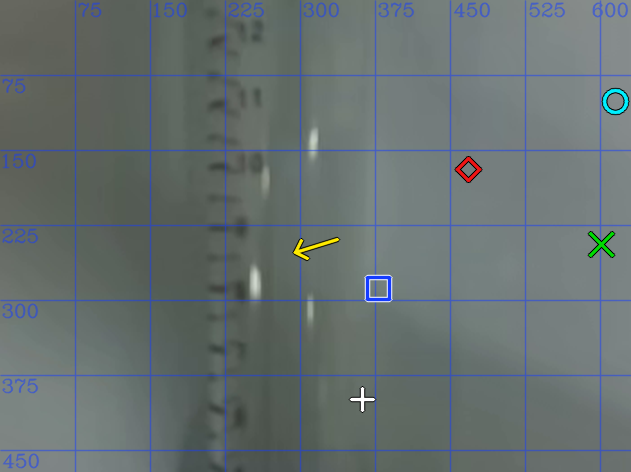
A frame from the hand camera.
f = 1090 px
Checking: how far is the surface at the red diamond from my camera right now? 0.126 metres
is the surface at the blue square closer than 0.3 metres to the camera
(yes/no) yes
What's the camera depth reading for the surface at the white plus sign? 0.127 metres
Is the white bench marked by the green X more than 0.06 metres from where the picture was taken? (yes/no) yes
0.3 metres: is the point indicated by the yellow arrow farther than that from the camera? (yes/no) no
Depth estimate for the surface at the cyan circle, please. 0.126 metres
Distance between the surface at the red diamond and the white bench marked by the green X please 0.017 metres
